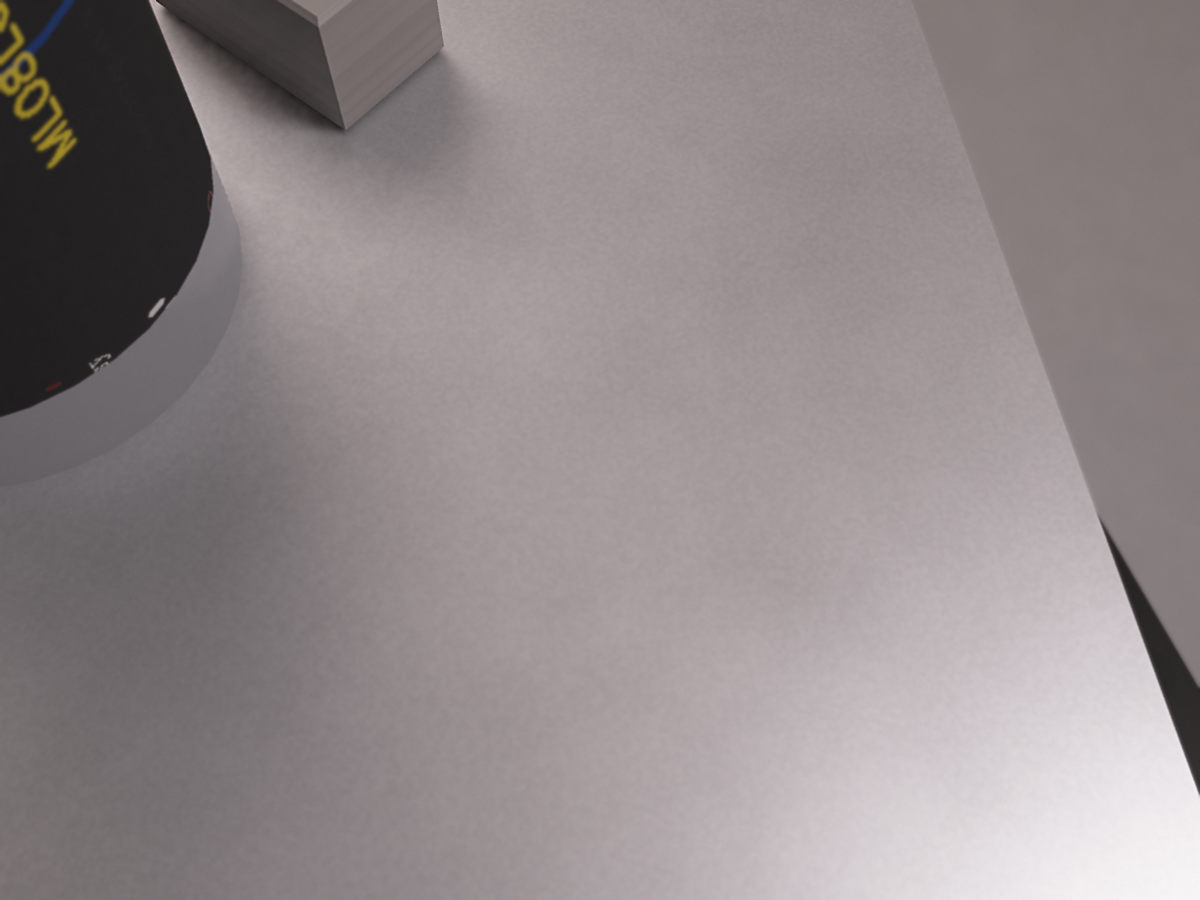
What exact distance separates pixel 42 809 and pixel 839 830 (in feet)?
0.286

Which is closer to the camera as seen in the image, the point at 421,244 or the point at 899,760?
the point at 899,760

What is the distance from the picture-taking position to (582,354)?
17.1 cm

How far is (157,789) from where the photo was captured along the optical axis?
145mm

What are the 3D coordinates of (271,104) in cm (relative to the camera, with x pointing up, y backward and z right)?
(5.0, -19.1, -4.8)

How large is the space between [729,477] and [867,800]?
0.042 m

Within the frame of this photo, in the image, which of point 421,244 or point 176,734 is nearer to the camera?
point 176,734

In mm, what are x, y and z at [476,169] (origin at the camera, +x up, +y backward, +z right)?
(40, -185, -17)

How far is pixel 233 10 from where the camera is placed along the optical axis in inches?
7.25

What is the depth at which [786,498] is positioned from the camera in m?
0.161

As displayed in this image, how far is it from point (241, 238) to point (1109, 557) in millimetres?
120

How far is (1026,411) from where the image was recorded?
0.166 metres

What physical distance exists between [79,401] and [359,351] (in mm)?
35

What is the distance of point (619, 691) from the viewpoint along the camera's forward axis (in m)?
0.150

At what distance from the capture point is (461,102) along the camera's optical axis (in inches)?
7.53

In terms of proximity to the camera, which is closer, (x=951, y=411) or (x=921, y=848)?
(x=921, y=848)

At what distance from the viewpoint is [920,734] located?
0.483 feet

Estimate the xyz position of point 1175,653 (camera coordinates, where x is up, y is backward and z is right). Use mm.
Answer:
(-69, -444, 194)

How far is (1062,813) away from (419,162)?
0.388ft

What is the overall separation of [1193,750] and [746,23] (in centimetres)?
33.0

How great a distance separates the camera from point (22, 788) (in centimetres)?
14.5
